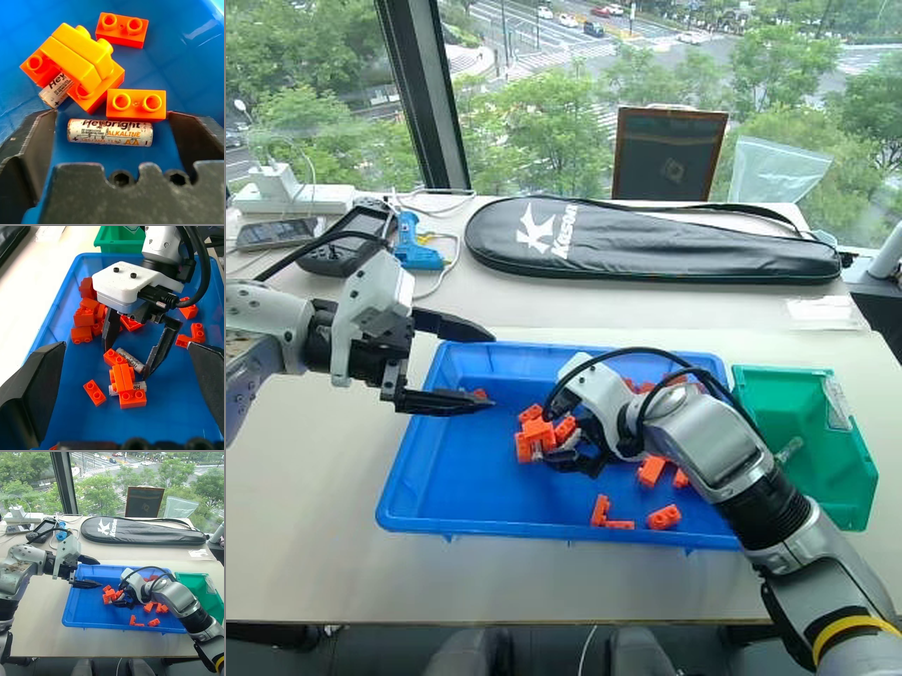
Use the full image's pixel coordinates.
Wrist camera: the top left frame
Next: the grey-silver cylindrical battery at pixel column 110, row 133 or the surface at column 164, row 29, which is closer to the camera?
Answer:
Between the grey-silver cylindrical battery at pixel column 110, row 133 and the surface at column 164, row 29, the lens is nearest to the grey-silver cylindrical battery at pixel column 110, row 133.
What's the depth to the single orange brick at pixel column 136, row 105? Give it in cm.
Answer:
The single orange brick at pixel column 136, row 105 lies at roughly 9.8 centimeters from the camera.
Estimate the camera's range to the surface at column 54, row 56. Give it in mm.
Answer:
In this image, the depth of the surface at column 54, row 56 is roughly 87 millimeters.
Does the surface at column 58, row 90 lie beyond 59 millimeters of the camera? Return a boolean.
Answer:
True
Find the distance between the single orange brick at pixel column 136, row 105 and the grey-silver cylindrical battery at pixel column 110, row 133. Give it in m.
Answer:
Measured in 3D, the distance from the single orange brick at pixel column 136, row 105 to the grey-silver cylindrical battery at pixel column 110, row 133 is 0.021 meters.
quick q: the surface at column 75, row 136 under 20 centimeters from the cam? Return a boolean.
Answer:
True
